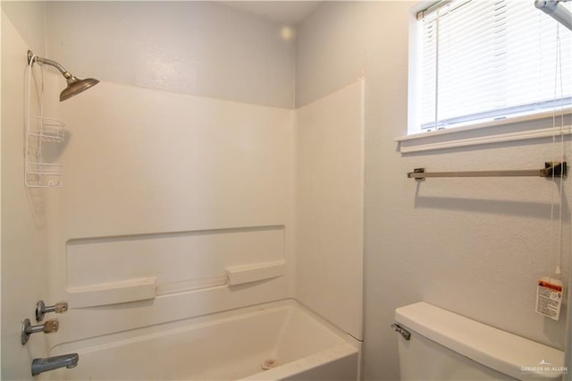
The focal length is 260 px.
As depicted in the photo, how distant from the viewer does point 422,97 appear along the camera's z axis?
1.20m

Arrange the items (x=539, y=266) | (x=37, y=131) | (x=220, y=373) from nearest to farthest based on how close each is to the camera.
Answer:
1. (x=539, y=266)
2. (x=37, y=131)
3. (x=220, y=373)

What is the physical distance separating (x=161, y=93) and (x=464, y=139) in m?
1.62

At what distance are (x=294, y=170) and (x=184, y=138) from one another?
32.8 inches

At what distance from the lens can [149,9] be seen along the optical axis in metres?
1.55

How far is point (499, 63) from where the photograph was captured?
937mm

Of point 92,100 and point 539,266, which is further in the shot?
point 92,100

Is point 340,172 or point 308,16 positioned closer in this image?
point 340,172

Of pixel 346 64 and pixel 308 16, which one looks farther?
pixel 308 16

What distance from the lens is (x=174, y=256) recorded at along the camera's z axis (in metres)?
1.64

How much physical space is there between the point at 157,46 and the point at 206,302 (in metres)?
1.67

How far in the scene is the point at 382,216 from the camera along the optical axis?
4.26 ft

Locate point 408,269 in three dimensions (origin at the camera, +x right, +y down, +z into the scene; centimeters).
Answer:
(56, 36, 117)

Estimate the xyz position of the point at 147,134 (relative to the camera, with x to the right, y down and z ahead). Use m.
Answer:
(-0.84, -0.34, 1.54)

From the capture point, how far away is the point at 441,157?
1039mm

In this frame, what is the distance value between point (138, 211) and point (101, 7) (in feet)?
3.84

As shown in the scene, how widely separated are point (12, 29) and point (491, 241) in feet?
6.22

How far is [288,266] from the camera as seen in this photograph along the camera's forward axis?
2.00 meters

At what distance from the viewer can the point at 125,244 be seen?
4.98ft

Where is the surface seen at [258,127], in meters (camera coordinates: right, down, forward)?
(-0.20, -0.47, 1.89)

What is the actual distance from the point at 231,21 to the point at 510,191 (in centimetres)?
189

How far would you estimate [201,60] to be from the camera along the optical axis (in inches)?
66.9

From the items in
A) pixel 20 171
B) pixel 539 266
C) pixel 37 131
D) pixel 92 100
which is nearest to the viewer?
pixel 539 266
